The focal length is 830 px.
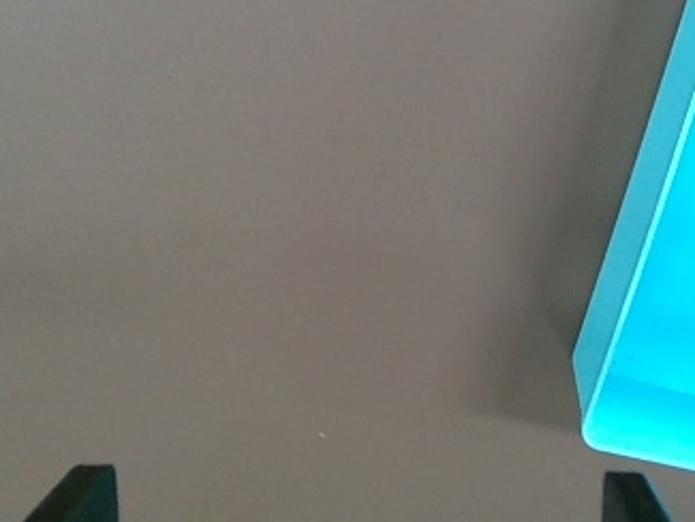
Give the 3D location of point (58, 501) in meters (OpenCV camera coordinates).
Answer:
(-0.046, 0.038, 0.141)

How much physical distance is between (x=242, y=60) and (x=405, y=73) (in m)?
0.112

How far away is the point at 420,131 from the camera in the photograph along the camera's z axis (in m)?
0.575

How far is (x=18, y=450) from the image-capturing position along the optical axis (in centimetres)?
68.1

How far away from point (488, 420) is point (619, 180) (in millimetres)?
208

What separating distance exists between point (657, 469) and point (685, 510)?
0.043 m

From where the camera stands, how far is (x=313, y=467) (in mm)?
665

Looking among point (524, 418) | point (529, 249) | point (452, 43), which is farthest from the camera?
point (524, 418)

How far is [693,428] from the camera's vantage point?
57.0cm

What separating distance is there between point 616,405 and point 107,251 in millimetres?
382

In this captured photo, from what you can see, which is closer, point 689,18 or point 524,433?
point 689,18

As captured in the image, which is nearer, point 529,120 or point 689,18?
point 689,18

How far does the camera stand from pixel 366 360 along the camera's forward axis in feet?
2.075

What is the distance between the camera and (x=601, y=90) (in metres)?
0.555

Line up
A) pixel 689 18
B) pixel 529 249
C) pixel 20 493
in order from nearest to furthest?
pixel 689 18 < pixel 529 249 < pixel 20 493

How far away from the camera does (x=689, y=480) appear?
2.100 feet

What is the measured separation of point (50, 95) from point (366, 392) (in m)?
0.314

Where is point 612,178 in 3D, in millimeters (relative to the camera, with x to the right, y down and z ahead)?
(189, -59, 573)

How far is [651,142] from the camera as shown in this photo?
1.718 ft

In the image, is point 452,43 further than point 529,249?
No

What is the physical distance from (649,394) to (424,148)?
0.248 metres

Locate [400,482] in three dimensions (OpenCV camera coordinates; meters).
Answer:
(0.043, 0.172, 0.663)

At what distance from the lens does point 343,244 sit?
606 millimetres
